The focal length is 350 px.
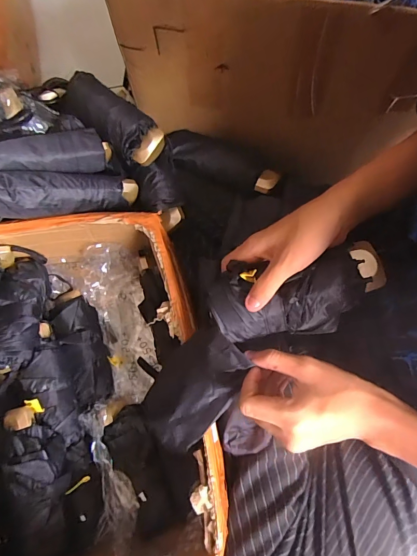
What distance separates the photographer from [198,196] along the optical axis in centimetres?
50.2

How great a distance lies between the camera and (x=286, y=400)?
276 millimetres

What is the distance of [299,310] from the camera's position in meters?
0.314

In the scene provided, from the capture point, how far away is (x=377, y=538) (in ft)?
1.218

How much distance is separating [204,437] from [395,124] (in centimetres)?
43.7

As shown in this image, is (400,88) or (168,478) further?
(168,478)

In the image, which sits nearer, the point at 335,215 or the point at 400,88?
the point at 335,215

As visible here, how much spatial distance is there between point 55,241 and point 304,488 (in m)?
0.450

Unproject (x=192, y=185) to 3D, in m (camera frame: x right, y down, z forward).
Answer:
(-0.022, -0.134, 0.499)

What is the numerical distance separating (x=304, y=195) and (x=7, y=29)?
1.916ft

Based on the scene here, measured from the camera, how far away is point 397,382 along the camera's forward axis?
1.068 feet

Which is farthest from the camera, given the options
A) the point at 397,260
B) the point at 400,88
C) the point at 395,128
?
the point at 395,128

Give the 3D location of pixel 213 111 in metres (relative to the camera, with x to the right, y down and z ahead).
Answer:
(0.008, -0.226, 0.465)

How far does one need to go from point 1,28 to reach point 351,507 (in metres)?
0.856

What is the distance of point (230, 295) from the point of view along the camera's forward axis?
0.325 metres

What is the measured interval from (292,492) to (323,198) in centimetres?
32.2

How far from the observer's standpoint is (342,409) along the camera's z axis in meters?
0.278

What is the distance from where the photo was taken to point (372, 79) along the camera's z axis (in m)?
0.382

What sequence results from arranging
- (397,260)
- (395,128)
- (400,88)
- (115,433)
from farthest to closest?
(115,433) → (395,128) → (400,88) → (397,260)

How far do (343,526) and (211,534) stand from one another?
153 mm

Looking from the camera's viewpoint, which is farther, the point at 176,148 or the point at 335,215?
the point at 176,148

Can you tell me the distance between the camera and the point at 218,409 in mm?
335

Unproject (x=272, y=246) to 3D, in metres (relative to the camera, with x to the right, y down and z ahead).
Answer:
(0.059, -0.029, 0.314)
